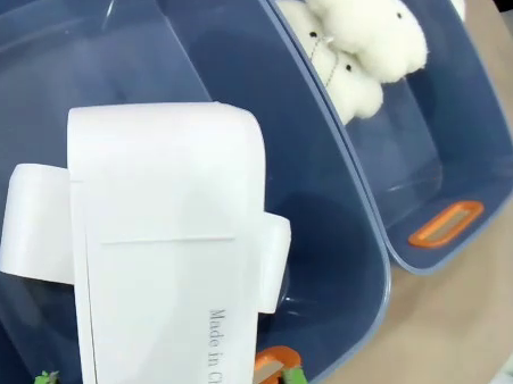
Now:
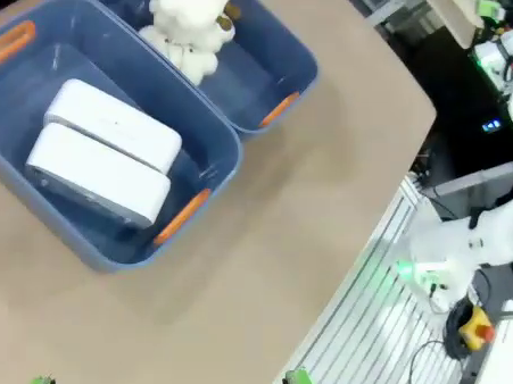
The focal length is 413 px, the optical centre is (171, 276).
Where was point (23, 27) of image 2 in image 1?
out of view
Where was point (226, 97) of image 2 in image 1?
[371, 160]
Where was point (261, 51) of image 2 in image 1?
[438, 107]
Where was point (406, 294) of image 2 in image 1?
out of view
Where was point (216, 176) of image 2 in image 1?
[317, 321]
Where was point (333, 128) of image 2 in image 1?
[481, 253]
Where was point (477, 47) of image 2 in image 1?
out of view
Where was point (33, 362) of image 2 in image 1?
out of view
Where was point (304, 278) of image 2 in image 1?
out of view
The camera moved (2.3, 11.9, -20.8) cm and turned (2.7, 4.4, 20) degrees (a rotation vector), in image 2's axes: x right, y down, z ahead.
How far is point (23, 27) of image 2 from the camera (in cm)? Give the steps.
Match in image 1: out of view, so can't triangulate
Depth ≈ 37.1 cm
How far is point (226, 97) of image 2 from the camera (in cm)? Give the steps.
Match in image 1: (371, 160)
Lens distortion: too large to triangulate
Depth ≈ 51.9 cm
